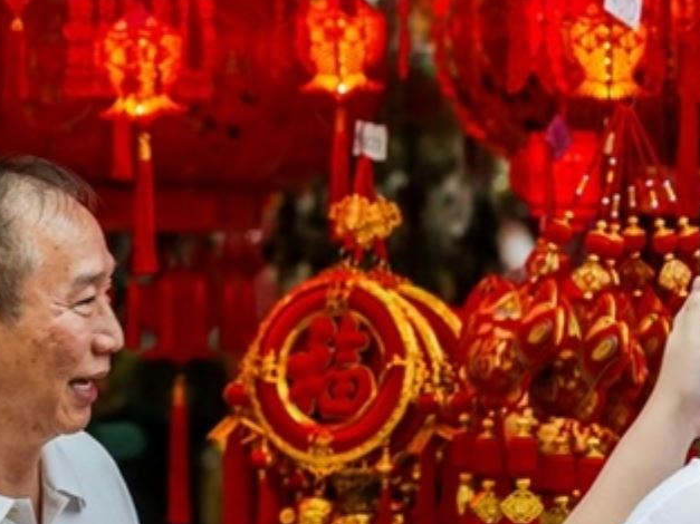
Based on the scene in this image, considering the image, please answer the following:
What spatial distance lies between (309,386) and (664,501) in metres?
1.71

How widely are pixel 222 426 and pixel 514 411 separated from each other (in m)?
0.54

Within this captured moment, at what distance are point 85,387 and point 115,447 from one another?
473 cm

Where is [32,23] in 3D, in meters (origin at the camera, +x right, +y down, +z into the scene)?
(-0.56, -0.42, 5.00)

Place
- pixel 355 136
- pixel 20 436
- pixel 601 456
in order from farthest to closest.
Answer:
1. pixel 355 136
2. pixel 601 456
3. pixel 20 436

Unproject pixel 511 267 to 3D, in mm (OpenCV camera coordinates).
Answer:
(363, 11, 6401)

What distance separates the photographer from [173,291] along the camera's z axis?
17.9ft

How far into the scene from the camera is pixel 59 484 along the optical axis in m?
2.61

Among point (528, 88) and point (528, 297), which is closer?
point (528, 297)

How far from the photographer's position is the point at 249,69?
498 centimetres

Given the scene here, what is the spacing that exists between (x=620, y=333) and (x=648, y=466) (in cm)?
126

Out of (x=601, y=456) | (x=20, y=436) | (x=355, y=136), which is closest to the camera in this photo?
(x=20, y=436)

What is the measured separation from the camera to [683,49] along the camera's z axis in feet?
13.0

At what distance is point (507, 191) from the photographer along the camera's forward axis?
6.32 meters

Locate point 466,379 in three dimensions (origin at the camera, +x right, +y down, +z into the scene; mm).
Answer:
(153, 155, 3757)

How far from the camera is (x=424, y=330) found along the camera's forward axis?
3.90m

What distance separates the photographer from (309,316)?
394cm

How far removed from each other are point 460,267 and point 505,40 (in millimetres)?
1898

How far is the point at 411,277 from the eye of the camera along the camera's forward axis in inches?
251

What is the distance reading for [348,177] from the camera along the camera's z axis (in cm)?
461

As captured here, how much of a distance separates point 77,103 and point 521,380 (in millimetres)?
1590

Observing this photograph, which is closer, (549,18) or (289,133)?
(549,18)
